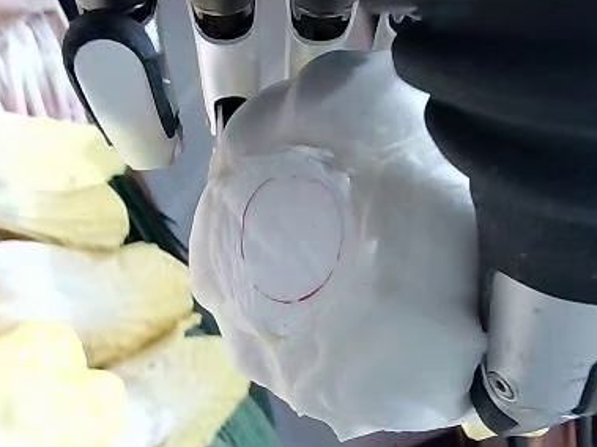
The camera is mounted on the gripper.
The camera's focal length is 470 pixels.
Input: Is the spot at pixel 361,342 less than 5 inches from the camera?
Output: yes
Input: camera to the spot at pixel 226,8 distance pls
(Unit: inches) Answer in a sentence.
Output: From where the picture was taken, the spot at pixel 226,8 is about 5.2 inches away.
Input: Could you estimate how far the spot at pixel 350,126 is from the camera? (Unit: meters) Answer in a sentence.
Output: Seen from the camera, the spot at pixel 350,126 lies at a depth of 0.100 meters.
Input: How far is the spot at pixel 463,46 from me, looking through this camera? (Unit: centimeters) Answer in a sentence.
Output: The depth of the spot at pixel 463,46 is 5.8 centimeters.
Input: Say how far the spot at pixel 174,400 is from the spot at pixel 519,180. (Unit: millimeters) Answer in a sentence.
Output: In the real scene, the spot at pixel 174,400 and the spot at pixel 519,180 are separated by 337 millimeters, point to point.
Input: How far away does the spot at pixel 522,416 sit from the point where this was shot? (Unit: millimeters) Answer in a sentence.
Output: The depth of the spot at pixel 522,416 is 91 millimeters.
